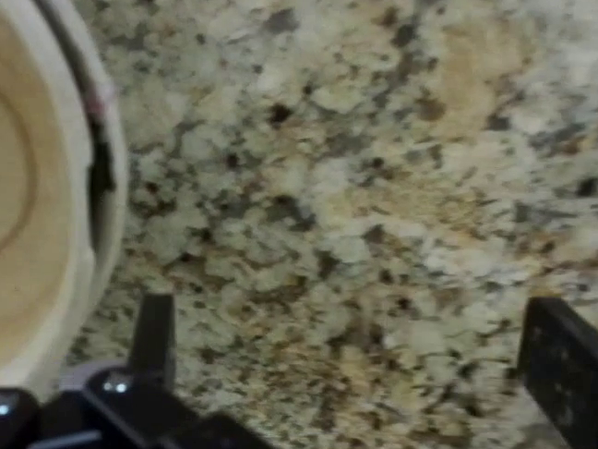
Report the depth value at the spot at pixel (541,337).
about 6.2 in
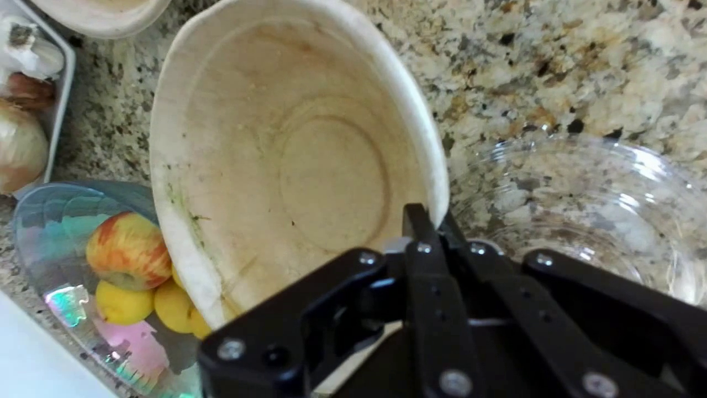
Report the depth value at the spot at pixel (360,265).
about 4.6 in
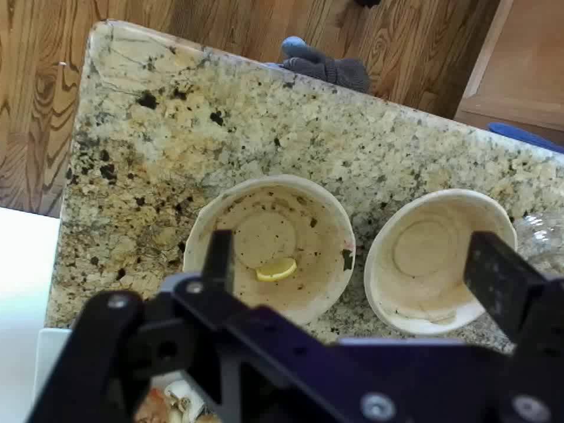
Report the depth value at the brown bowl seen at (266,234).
about 22.1 in
